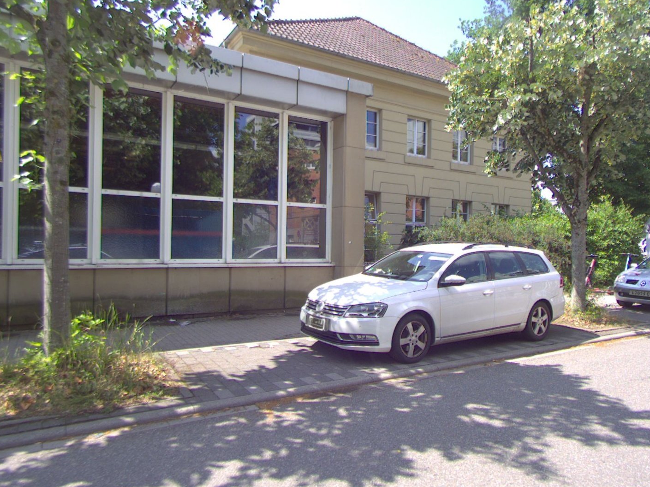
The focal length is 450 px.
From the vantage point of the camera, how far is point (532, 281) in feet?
23.6

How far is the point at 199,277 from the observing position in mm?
8446

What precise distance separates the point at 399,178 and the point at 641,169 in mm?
17010

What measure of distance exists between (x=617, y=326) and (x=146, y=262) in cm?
862

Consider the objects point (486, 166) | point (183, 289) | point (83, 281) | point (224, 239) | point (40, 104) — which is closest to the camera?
point (40, 104)

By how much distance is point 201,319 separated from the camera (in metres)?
8.27

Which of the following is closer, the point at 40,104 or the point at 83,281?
the point at 40,104

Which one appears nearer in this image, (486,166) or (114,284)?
(114,284)

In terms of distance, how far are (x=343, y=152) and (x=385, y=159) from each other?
28.2ft

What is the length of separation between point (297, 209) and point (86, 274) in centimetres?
551

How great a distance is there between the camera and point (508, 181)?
861 inches

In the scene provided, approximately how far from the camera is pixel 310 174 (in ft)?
36.6

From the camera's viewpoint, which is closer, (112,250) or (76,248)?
(76,248)

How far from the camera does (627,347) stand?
6.90 meters

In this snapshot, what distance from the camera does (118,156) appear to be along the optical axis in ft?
81.4

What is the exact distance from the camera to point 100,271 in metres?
7.60

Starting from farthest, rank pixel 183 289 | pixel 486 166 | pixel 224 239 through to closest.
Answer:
pixel 486 166 → pixel 224 239 → pixel 183 289

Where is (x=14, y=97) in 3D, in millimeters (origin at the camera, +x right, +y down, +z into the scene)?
(-3113, -1408, 4553)

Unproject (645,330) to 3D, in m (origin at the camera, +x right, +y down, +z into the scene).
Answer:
(5.87, 1.53, 8.35)

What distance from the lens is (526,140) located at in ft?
33.1

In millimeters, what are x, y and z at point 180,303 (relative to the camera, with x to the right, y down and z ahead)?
(-2649, 1048, 8280)

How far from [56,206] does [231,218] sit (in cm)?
449

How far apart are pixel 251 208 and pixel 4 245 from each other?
4669 millimetres
